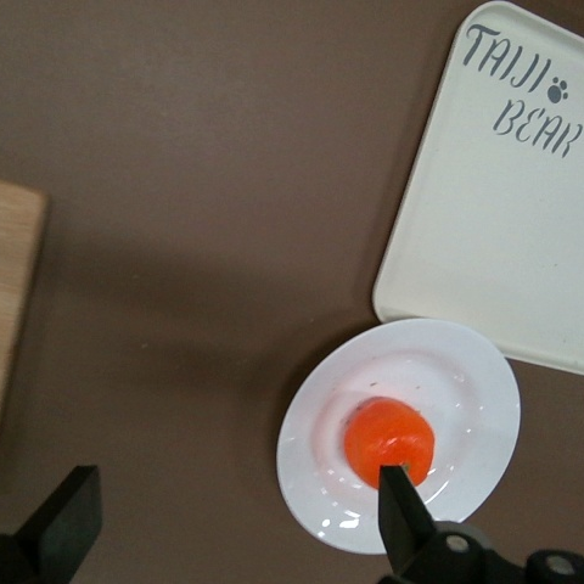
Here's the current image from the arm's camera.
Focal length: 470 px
Operator: Give the lateral move that would center the gripper on the white plate @ column 434, row 365.
A. 15.6 centimetres left B. 15.6 centimetres right
Robot: B
Operator: How far ahead of the fingertips, in the direction they point, is the orange @ column 386, row 434?
A. 21.0 centimetres B. 43.8 centimetres
Robot: A
Operator: Estimate the distance from the camera to the white plate @ column 434, row 365.
A. 69.3 centimetres B. 41.8 centimetres
Robot: B
